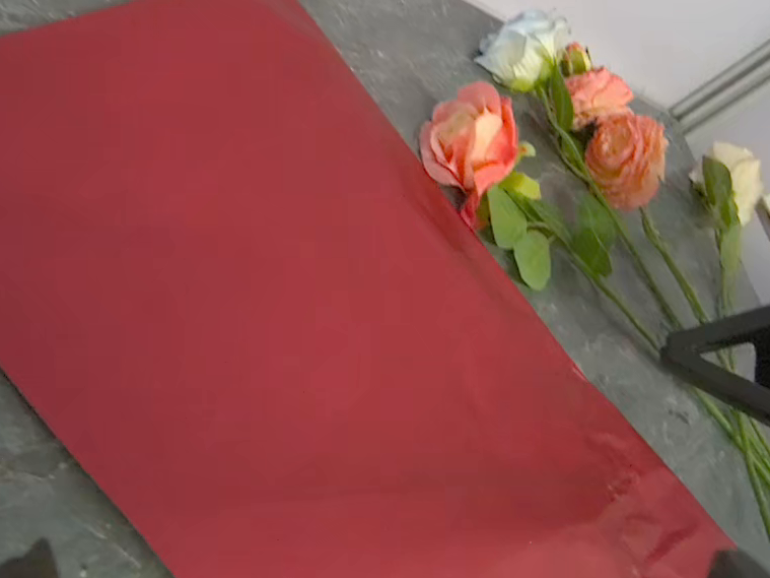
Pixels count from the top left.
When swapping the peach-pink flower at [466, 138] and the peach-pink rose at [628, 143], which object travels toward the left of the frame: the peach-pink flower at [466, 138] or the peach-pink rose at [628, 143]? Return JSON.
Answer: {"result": "the peach-pink rose"}
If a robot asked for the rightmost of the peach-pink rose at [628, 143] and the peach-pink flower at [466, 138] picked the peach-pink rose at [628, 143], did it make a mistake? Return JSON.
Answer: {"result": "no"}
